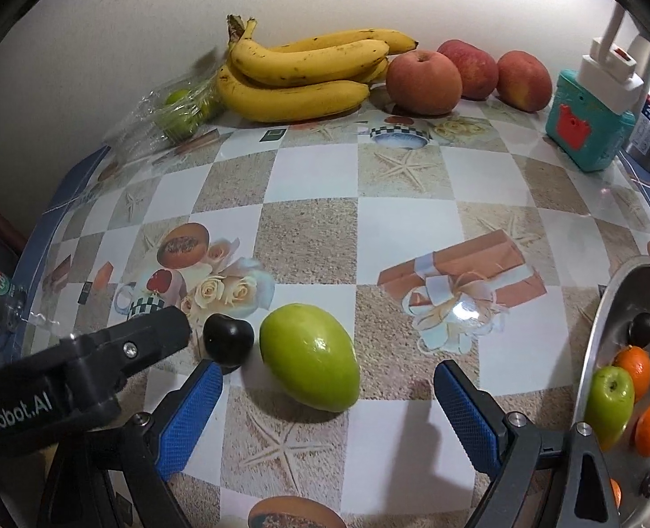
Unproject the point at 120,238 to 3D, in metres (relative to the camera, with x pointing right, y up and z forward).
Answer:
(-0.205, 0.030, 0.217)

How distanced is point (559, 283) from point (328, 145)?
0.663 feet

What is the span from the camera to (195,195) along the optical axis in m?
0.22

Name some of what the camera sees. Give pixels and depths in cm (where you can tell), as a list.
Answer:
- green mango (309,357): 10.4 cm
- tabletop (399,212): 16.9 cm
- steel bowl (612,292)
- bananas (300,74): 21.0 cm
- green apple (608,392)

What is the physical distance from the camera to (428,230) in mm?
160

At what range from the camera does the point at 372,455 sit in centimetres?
10.6

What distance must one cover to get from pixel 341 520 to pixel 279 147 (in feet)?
0.89

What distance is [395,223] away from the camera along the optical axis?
6.51 inches

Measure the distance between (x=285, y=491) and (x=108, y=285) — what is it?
0.729 feet

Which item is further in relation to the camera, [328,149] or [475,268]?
[328,149]

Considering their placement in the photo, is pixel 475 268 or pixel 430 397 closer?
pixel 430 397

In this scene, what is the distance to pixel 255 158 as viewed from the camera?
0.732ft

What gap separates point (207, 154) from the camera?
0.811 feet

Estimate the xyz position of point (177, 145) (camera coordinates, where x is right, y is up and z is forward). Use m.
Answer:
(-0.182, 0.151, 0.282)

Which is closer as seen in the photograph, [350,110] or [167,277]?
[167,277]

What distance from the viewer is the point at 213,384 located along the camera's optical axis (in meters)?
0.10

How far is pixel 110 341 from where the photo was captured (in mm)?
65

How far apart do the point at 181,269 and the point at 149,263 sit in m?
0.04
